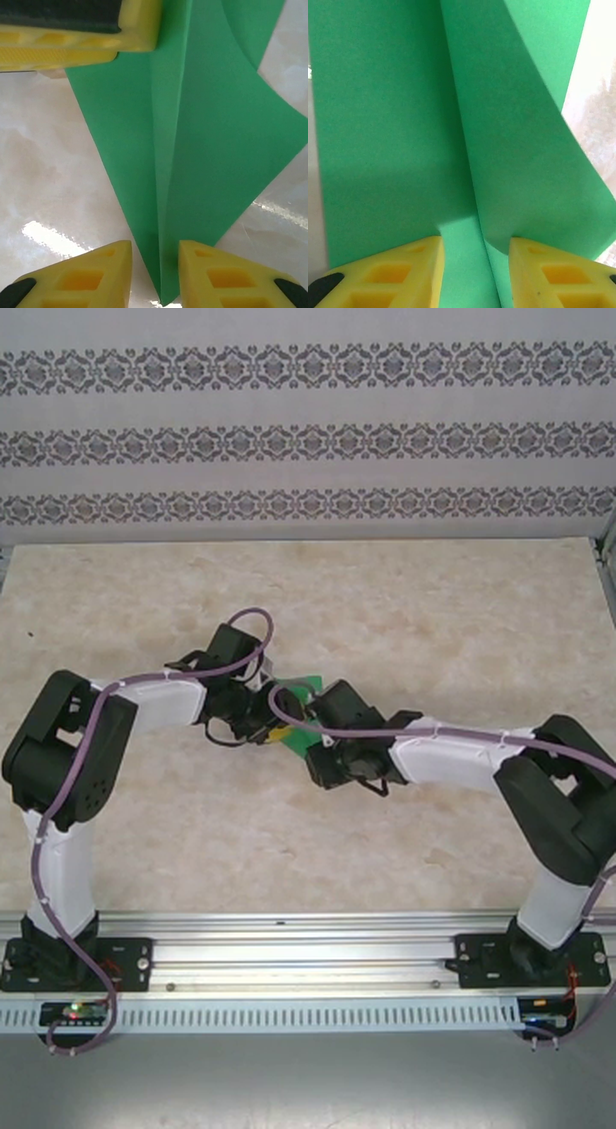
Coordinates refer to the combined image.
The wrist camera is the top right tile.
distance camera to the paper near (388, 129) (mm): 64
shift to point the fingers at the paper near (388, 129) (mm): left by 22, up by 50
